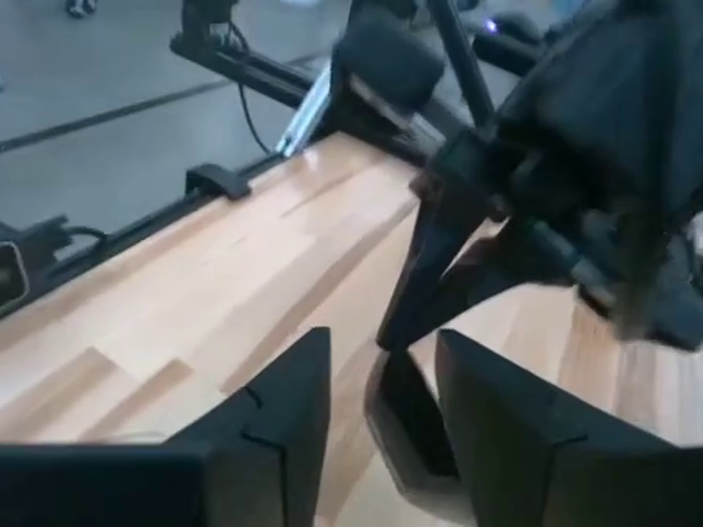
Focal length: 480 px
1. what depth is the surface at (27,59) at
Report lengths in meters. Number only.
1.92
2. what depth is the surface at (2,49) at
Report lengths in meters. Number only.
1.94
3. what depth is the surface at (155,114) at
Report lengths in meters. Number only.
1.95
4. what depth is the surface at (18,59) at
Report lengths in meters. Number only.
1.91
5. what depth is the surface at (501,150) at
Report lengths in meters. Number only.
0.18
